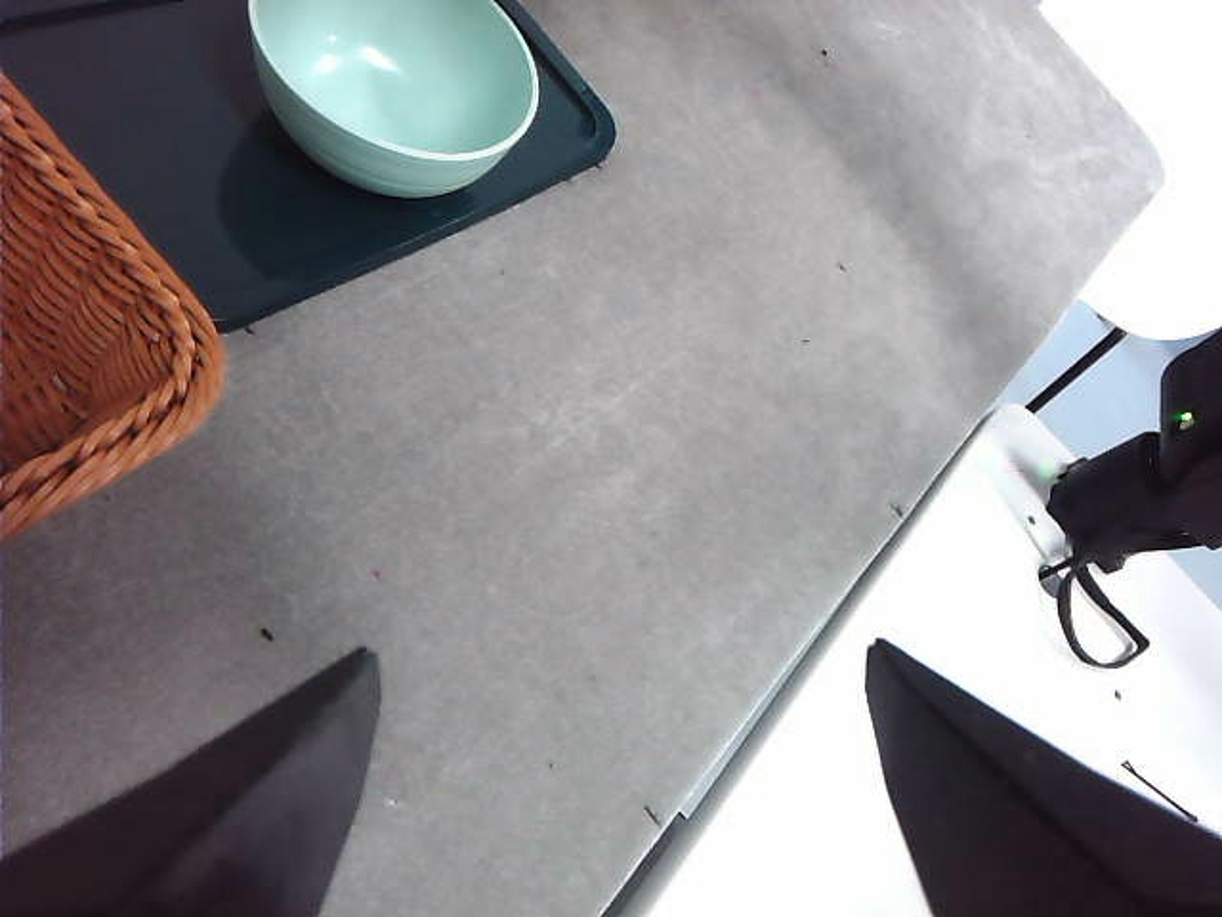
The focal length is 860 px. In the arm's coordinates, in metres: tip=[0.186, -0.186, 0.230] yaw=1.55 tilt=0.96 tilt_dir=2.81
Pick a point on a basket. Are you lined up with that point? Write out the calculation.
Basket: at (111, 354)
Going straight down, the gripper lands at: (381, 853)
Error right in the picture ≈ -0.112 m
Error up in the picture ≈ 0.138 m
Picture right, in the arm's axes = (cos(yaw), sin(yaw)) = (cos(1.55), sin(1.55)) = (0.021, 1.000)
Picture up, in the arm's axes = (-sin(yaw), cos(yaw)) = (-1.000, 0.021)
Move = error right × picture right + error up × picture up = -0.112 × (0.021, 1.000) + 0.138 × (-1.000, 0.021) = (-0.140, -0.109) m
Goal = tip + move = (0.186, -0.186) + (-0.140, -0.109) = (0.046, -0.295) m
Length of the move = √((-0.140)² + (-0.109)²) = 0.177 m
Lined up (within 0.02 m)? 0.177 ≥ 0.02, so no
